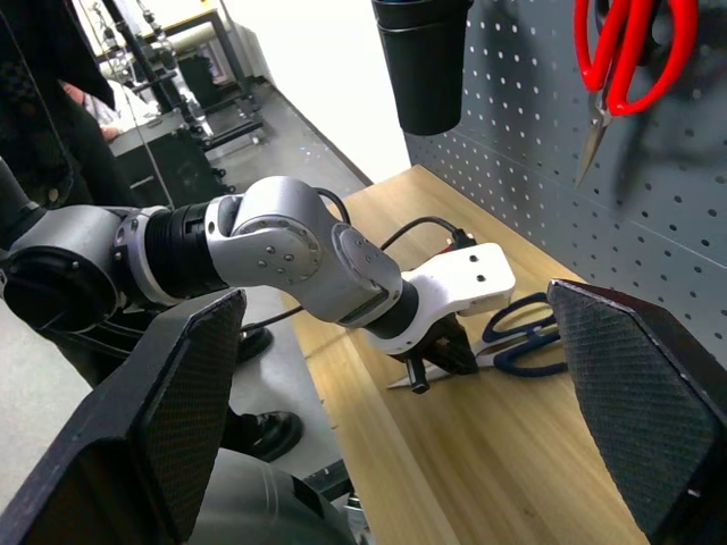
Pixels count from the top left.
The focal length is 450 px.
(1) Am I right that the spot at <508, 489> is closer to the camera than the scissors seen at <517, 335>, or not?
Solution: yes
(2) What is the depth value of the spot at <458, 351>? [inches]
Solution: 15.3
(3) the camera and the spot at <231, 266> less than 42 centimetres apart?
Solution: yes
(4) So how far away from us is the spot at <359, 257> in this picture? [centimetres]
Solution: 29.4
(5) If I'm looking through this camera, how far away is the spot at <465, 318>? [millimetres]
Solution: 460
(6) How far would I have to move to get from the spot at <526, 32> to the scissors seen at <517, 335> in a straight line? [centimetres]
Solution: 26.2
